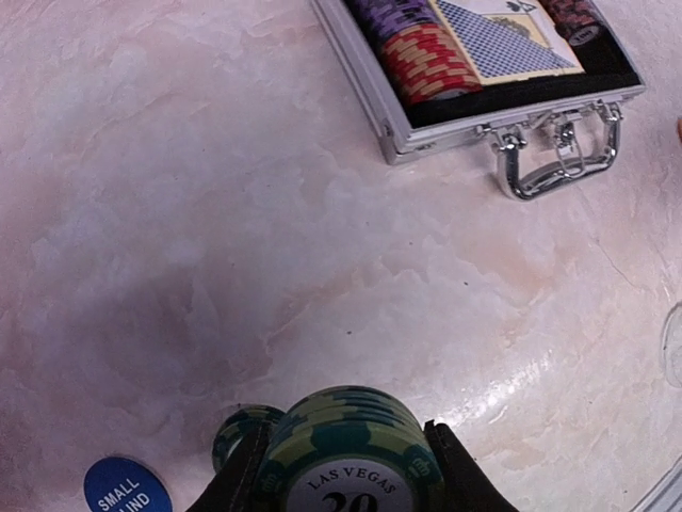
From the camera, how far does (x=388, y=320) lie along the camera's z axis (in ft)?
0.559

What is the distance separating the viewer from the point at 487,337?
0.175 m

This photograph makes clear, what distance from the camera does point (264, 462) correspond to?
0.065 m

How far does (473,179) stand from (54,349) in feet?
0.764

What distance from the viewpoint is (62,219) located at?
0.512 ft

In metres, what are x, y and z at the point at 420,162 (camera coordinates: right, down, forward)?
(0.040, -0.047, 0.184)

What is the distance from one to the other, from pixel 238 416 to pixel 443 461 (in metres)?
0.104

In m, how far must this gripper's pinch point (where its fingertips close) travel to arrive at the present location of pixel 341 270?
0.089

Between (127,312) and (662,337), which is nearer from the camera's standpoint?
(127,312)

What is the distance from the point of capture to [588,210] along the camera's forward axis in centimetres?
19.6

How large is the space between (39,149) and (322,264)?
174 millimetres

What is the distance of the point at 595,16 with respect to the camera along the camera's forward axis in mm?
172

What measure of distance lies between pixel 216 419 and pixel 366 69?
0.566 ft

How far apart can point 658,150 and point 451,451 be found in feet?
0.976

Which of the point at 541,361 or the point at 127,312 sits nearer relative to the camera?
the point at 127,312

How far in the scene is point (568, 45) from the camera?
186 mm

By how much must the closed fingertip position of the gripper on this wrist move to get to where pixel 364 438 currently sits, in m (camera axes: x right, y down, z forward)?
(0.003, -0.017, -0.030)

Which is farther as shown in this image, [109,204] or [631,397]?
[631,397]

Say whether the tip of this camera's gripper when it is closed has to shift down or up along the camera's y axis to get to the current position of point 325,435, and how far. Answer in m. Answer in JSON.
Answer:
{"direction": "up", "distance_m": 0.017}

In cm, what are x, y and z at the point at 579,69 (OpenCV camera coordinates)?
(14.8, -11.7, 18.4)

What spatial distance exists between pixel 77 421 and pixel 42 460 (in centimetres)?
4.0

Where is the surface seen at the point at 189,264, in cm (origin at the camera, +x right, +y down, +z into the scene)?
(-7.0, 0.3, 16.2)

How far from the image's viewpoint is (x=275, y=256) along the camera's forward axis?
0.168m

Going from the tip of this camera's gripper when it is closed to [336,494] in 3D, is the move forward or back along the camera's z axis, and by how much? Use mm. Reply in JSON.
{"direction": "back", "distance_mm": 32}

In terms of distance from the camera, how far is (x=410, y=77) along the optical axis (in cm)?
15.1
